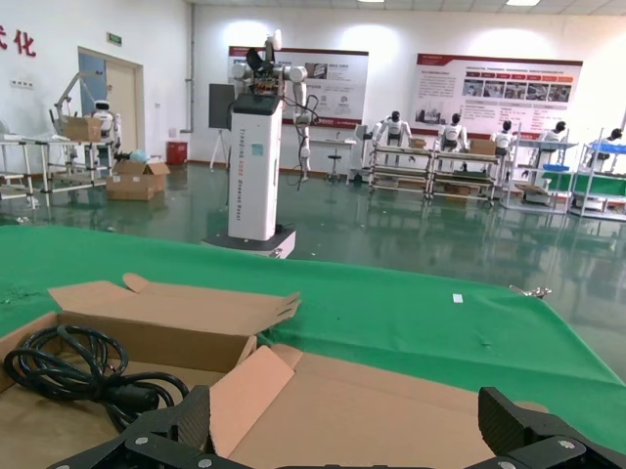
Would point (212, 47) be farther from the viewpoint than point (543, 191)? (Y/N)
Y
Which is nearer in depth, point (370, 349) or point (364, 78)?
Point (370, 349)
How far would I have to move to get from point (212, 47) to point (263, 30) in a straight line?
0.96 metres
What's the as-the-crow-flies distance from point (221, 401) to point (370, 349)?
0.25 metres
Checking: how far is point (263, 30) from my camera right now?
6.41 metres
